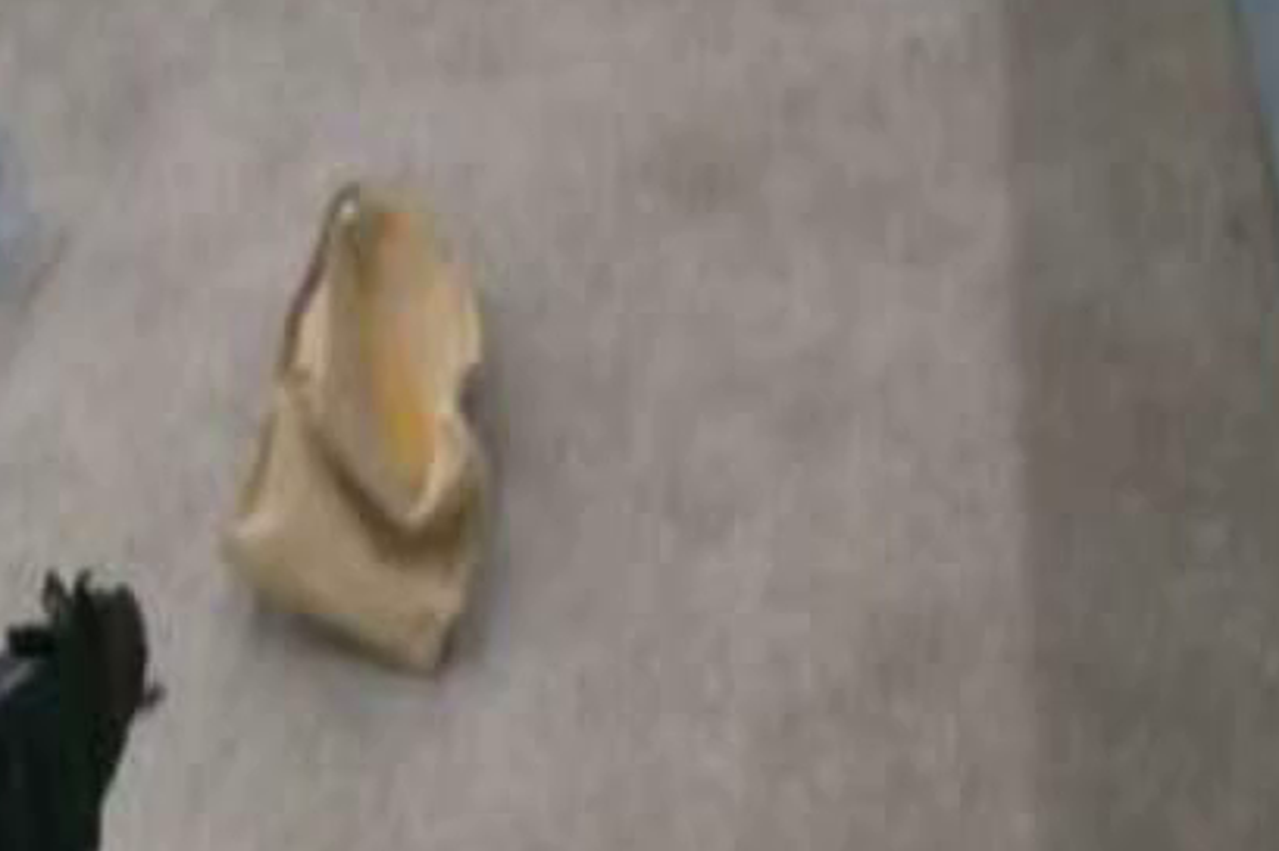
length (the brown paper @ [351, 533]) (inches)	5.9
